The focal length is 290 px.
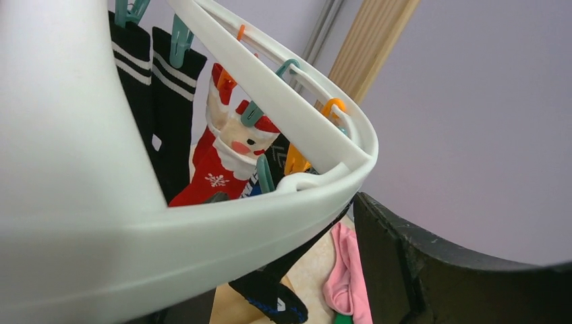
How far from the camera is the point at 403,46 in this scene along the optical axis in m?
0.60

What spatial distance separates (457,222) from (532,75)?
0.31 metres

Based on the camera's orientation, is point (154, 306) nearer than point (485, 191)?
Yes

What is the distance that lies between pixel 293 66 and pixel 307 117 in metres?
0.11

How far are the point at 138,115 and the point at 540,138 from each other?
61.7 centimetres

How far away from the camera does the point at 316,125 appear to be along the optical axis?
140mm

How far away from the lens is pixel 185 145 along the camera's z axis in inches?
15.01

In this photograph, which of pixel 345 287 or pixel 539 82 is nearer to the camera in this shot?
pixel 539 82

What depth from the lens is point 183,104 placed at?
0.34m

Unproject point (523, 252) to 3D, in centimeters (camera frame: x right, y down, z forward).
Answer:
(44.2, 17.1, 54.8)

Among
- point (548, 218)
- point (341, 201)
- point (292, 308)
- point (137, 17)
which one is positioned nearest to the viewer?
point (341, 201)

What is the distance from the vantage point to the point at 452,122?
0.57 metres

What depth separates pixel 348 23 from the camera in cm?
66.2

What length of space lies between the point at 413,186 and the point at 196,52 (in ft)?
1.81

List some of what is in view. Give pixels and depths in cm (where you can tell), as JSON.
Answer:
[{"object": "red Santa sock", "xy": [219, 158], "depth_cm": 30.1}, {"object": "hanger", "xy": [324, 183]}]

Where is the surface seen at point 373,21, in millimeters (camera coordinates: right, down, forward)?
(75, -127, 264)

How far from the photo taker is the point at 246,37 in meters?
0.26

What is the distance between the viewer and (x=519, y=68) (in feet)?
1.57
